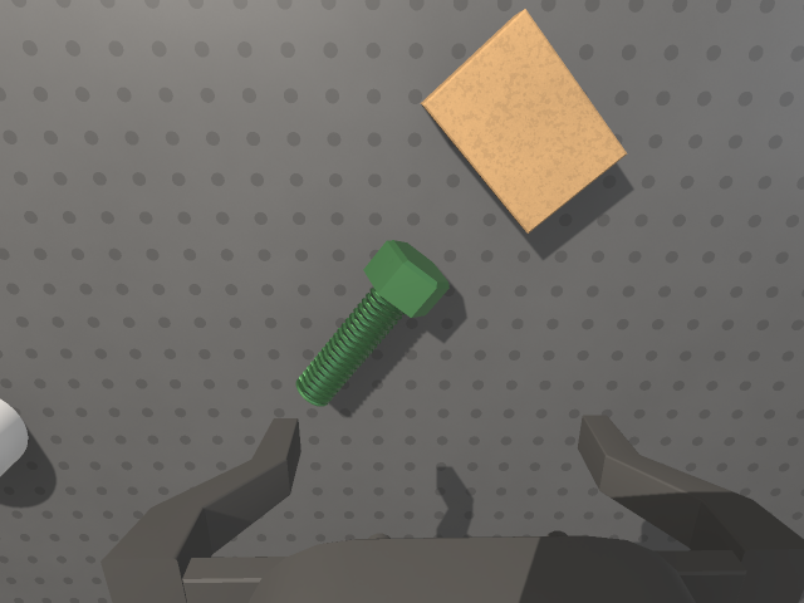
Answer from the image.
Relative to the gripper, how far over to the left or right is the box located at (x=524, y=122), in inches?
Looks like 1.5 inches to the right.
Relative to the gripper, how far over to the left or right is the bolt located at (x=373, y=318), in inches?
Looks like 0.9 inches to the left.
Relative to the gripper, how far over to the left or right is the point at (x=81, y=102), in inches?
Looks like 5.8 inches to the left.
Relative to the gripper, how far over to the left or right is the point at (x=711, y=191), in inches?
Looks like 5.1 inches to the right.
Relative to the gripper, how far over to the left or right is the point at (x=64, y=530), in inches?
Looks like 8.3 inches to the left.
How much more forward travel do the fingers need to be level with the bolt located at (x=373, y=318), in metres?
About 0.081 metres.
